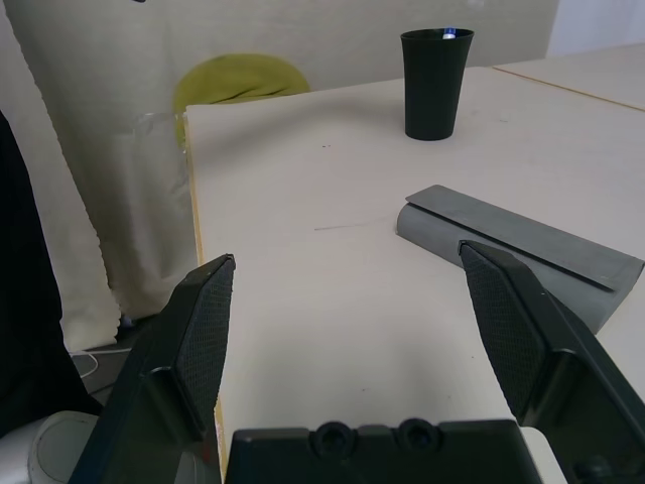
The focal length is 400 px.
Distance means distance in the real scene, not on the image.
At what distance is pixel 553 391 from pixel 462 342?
168mm

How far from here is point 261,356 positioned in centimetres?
24.7

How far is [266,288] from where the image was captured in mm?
298

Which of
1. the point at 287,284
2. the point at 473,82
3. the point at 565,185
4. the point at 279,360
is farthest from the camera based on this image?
the point at 473,82

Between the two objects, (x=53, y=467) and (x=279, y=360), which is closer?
(x=279, y=360)

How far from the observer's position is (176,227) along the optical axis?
1.170 meters

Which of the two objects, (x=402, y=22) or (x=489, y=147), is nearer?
(x=489, y=147)

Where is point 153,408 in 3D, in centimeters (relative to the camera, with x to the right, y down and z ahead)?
(-3.4, 3.4, 8.1)

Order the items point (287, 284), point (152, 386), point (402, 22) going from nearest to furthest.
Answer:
point (152, 386)
point (287, 284)
point (402, 22)

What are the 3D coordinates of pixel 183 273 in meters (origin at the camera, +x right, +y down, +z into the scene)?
(-0.427, 0.097, 1.260)

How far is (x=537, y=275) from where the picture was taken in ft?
0.843

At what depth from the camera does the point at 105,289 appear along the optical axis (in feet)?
3.782

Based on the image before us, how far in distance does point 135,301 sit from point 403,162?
42.56 inches

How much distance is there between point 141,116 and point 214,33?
265mm

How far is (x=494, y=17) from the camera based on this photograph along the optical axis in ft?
3.769

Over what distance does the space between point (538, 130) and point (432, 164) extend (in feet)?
0.576

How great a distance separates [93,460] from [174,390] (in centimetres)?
2.0

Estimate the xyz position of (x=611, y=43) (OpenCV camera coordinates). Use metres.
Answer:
(0.901, -0.615, 1.214)

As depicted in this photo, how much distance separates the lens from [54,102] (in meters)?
0.898

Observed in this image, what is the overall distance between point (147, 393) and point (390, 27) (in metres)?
1.152

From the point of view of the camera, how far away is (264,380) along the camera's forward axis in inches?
9.13

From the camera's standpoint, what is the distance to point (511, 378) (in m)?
0.096

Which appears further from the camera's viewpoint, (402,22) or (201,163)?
(402,22)
